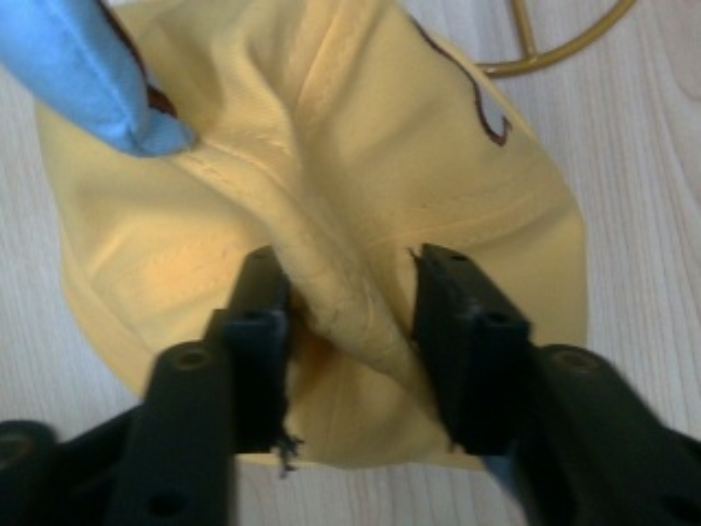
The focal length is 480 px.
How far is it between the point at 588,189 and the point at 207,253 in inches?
6.73

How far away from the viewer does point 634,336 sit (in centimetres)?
22.6

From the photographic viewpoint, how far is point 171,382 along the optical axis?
6.4cm

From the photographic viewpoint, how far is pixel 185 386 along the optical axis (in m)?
0.064

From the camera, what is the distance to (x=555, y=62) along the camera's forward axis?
208 millimetres

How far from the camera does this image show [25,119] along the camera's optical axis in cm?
18.1

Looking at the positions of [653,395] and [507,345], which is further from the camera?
[653,395]

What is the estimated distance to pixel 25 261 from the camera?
7.34 inches

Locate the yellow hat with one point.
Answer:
(325, 165)

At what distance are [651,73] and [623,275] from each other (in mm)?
87

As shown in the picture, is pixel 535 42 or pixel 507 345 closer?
pixel 507 345

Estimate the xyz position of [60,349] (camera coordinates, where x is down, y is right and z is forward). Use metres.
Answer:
(0.037, -0.124, 0.192)

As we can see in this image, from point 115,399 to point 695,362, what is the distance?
0.260m

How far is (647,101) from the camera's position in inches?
8.47

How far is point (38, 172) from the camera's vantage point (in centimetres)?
18.4

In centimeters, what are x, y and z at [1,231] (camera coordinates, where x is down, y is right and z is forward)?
(-1.3, -14.5, 18.4)

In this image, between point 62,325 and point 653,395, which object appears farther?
point 653,395

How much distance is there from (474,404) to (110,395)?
0.567 feet
